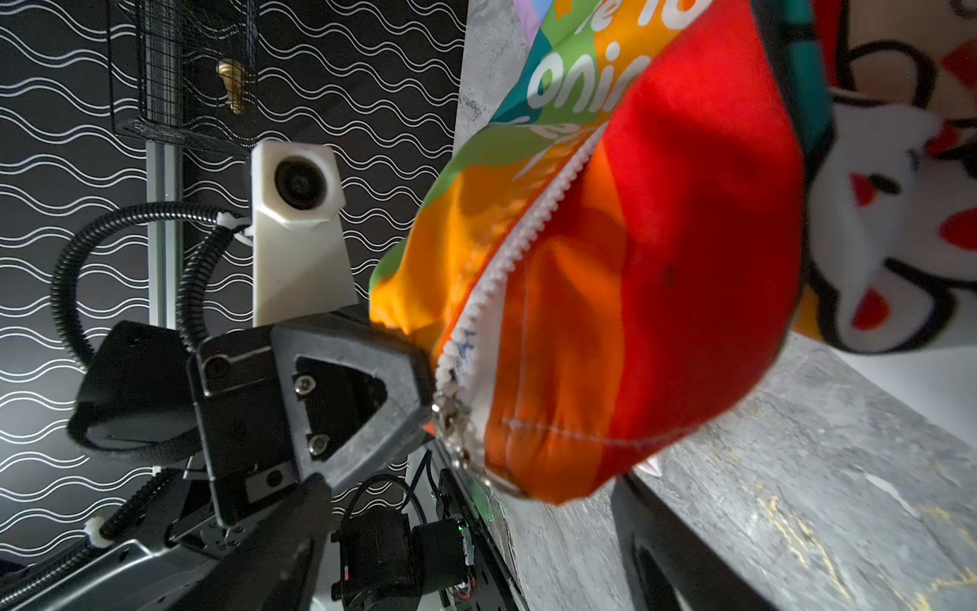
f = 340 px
- Which is nearer to bumping into the top border of the picture: the metal slider near (449, 418) or the white zipper near (528, 227)?
- the white zipper
- If the photo were flipped upside down, which of the white zipper near (528, 227) or the metal slider near (449, 418) would end up nearer the bottom edge?
- the white zipper
